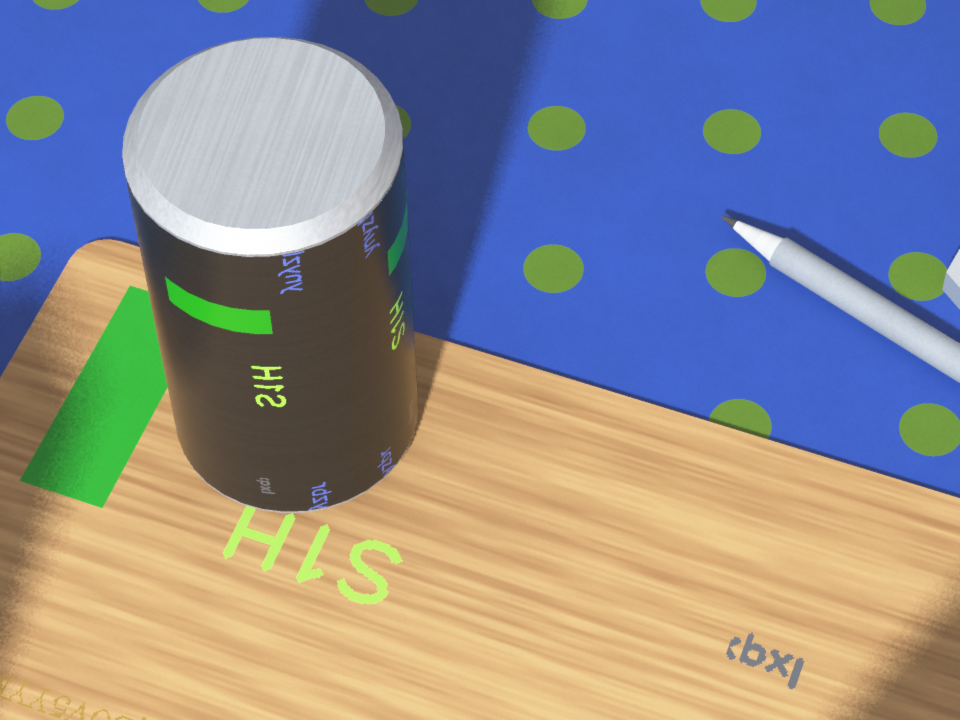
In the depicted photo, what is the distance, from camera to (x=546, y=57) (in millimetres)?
774

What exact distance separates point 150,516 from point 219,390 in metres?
0.063

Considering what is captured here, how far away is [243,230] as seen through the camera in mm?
581

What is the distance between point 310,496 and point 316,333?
0.237 feet

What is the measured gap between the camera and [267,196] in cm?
58.6

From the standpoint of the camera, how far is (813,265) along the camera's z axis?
0.717 m

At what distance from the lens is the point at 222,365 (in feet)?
2.044

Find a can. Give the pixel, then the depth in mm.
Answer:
[278, 268], 587 mm

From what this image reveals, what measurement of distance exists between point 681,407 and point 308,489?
0.354 feet

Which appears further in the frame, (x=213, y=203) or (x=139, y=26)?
(x=139, y=26)

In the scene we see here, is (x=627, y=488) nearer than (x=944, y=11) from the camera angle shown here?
Yes

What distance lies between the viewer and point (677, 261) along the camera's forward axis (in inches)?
28.72

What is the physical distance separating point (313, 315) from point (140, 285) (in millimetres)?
132

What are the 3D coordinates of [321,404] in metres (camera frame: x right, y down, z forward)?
(-0.039, 0.011, 0.636)

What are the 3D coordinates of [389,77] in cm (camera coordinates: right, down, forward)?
(-2.7, -8.5, 77.0)

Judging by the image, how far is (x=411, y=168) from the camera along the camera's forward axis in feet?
2.461

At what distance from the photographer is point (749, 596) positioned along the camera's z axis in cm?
66.5
